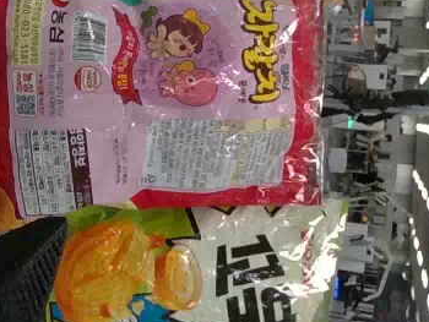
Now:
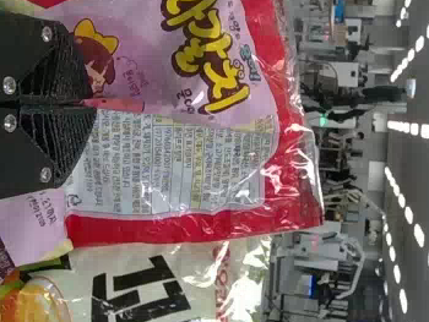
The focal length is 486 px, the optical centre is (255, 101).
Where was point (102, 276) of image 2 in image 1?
[223, 246]
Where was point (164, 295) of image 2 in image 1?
[267, 264]
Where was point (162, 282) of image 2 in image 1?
[265, 254]
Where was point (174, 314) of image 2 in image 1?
[273, 278]
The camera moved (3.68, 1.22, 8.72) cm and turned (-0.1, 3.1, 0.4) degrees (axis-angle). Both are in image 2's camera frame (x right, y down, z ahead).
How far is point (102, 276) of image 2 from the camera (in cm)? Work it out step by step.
Match in image 1: (223, 246)
Lens distortion: small
Without the rotation = (223, 246) rotated by (0.1, -3.1, -0.4) degrees = (198, 246)
Parallax in x = 198 - 102 = 96 px
Pixels from centre = 198 - 255 = -57 px
Depth = (focal length * move right - pixels from centre * move ahead) / parallax = (486 * 3.68 - (-57) * 8.72) / 96 = (1788.48 - (-497.04)) / 96 = 2285.52 / 96 = 23.8 cm
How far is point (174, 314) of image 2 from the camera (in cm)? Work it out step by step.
Match in image 1: (273, 278)
Lens distortion: small
Without the rotation = (273, 278) rotated by (0.1, -3.1, -0.4) degrees = (248, 277)
Parallax in x = 248 - 174 = 74 px
Pixels from centre = 248 - 255 = -7 px
Depth = (focal length * move right - pixels from centre * move ahead) / parallax = (486 * 3.68 - (-7) * 8.72) / 74 = (1788.48 - (-61.04)) / 74 = 1849.52 / 74 = 25.0 cm
